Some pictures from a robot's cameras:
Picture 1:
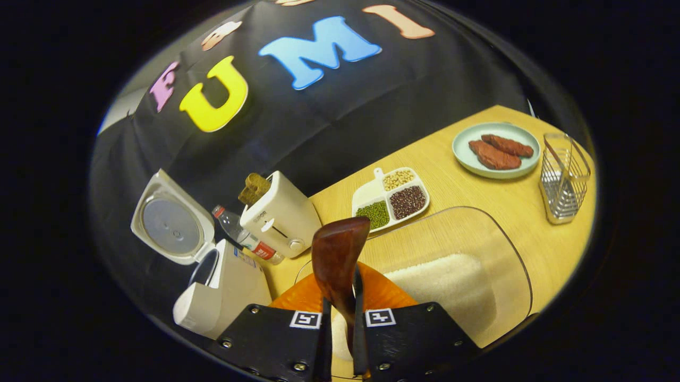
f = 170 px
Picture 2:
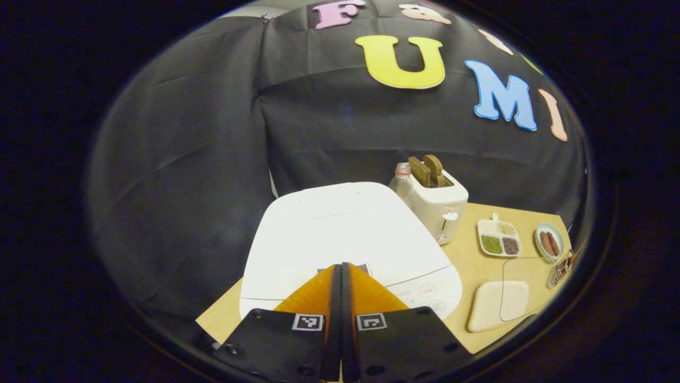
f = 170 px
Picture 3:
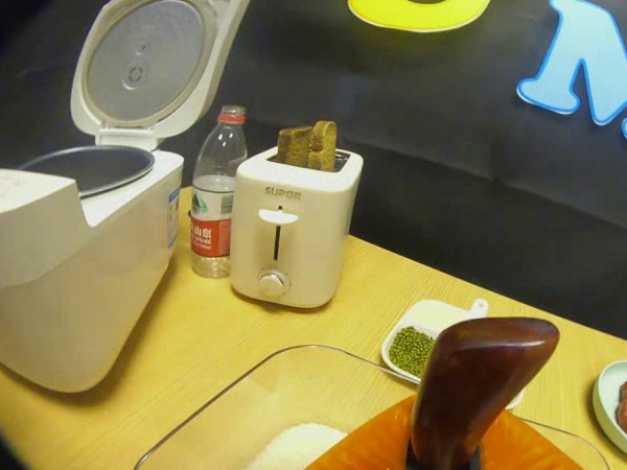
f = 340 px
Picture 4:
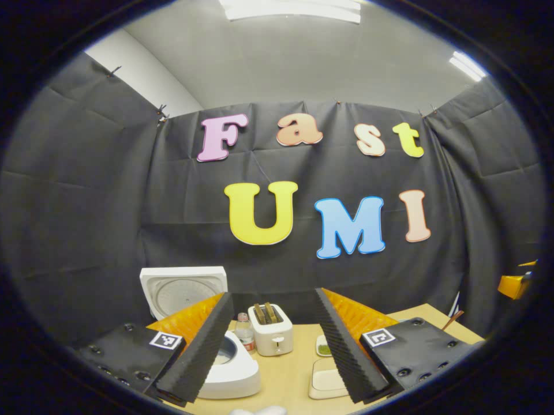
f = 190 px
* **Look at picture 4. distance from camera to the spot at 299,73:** 169.2 cm
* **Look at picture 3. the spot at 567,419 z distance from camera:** 22.1 cm
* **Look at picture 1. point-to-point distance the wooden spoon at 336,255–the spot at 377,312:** 4.1 cm
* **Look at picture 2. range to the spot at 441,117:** 51.9 cm
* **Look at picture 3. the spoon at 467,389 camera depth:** 6.4 cm
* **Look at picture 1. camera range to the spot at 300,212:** 35.2 cm
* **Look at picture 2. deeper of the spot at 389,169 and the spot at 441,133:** the spot at 389,169
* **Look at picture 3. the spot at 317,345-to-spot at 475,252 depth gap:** 22.2 cm
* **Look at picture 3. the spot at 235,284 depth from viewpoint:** 39.8 cm
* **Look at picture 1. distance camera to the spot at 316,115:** 50.2 cm
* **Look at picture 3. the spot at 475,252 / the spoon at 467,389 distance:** 55.9 cm
